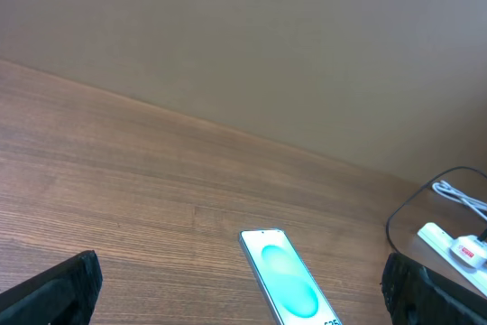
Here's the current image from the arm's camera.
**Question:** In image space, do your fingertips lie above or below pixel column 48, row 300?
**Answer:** above

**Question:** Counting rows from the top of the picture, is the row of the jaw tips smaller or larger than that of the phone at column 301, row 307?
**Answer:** smaller

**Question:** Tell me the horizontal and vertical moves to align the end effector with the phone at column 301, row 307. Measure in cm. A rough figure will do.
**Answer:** 6 centimetres to the right; 20 centimetres down

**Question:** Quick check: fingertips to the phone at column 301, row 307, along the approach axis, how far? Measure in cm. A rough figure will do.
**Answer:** 14 centimetres

